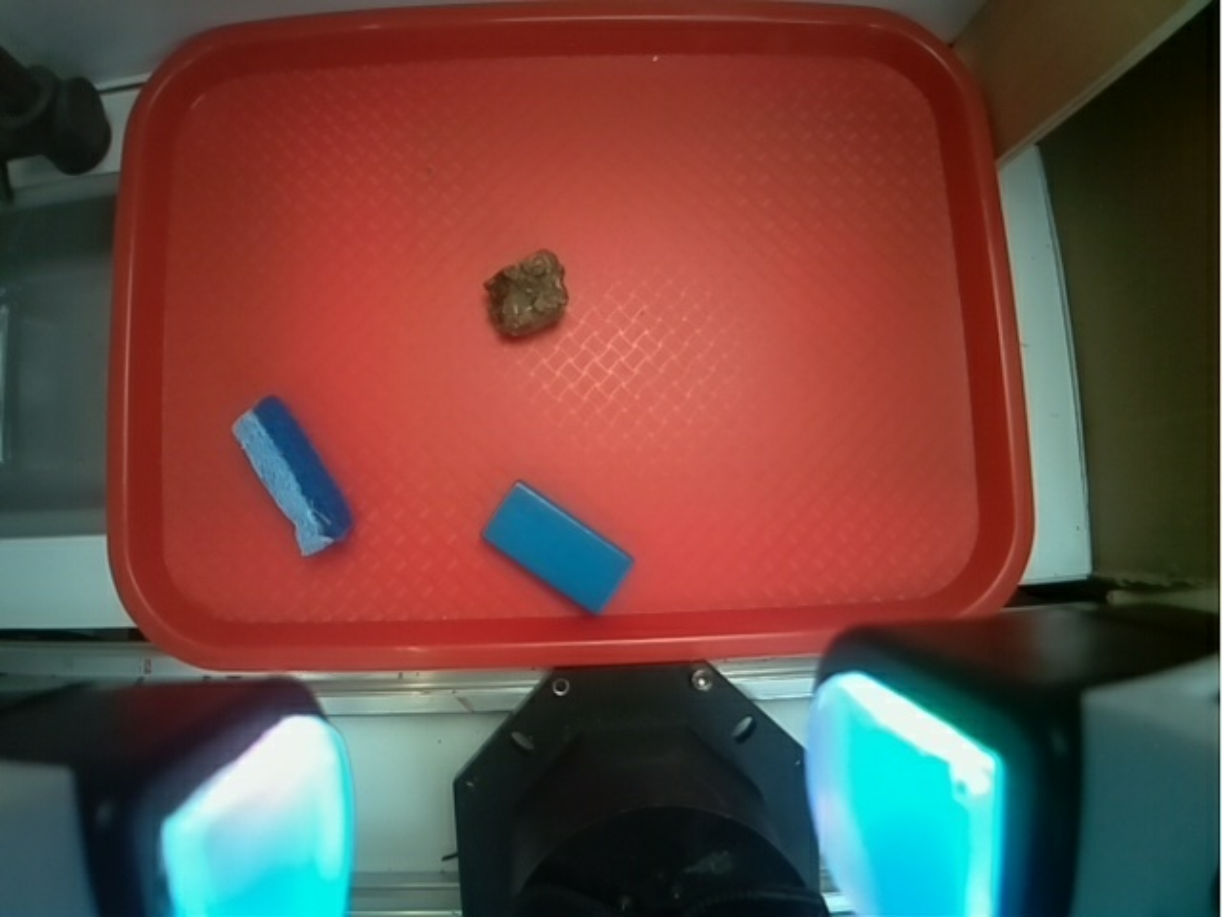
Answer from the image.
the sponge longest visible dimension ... 6 centimeters
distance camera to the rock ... 26 centimeters
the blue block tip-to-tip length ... 6 centimeters
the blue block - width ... 3 centimeters
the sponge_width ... 2 centimeters
